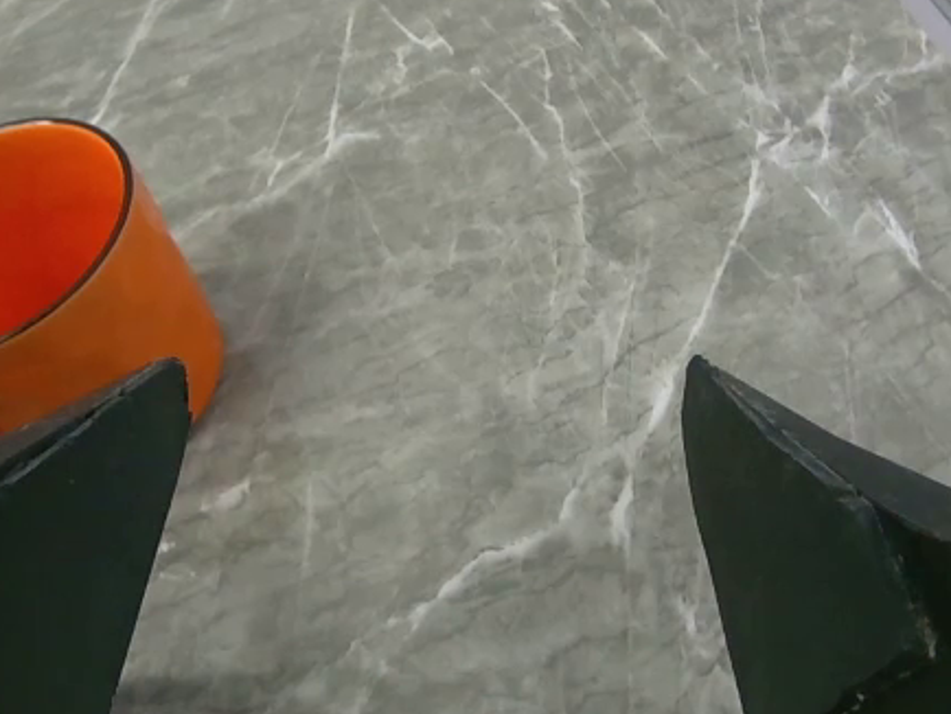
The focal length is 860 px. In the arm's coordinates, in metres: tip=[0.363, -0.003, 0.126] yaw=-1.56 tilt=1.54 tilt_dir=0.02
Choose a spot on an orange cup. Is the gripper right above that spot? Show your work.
Orange cup: pixel (12, 277)
Where the gripper would land: (505, 602)
Error right in the picture ≈ -0.159 m
Error up in the picture ≈ 0.099 m
Picture right, in the arm's axes = (cos(yaw), sin(yaw)) = (cos(-1.56), sin(-1.56)) = (0.011, -1.000)
Picture up, in the arm's axes = (-sin(yaw), cos(yaw)) = (1.000, 0.011)
Move = error right · picture right + error up · picture up = -0.159 · (0.011, -1.000) + 0.099 · (1.000, 0.011) = (0.097, 0.160) m
New position = tip + move = (0.363, -0.003) + (0.097, 0.160) = (0.460, 0.157) m
Distance to move = √(0.097² + 0.160²) = 0.187 m
Lined up (within 0.02 m)? 0.187 ≥ 0.02, so no
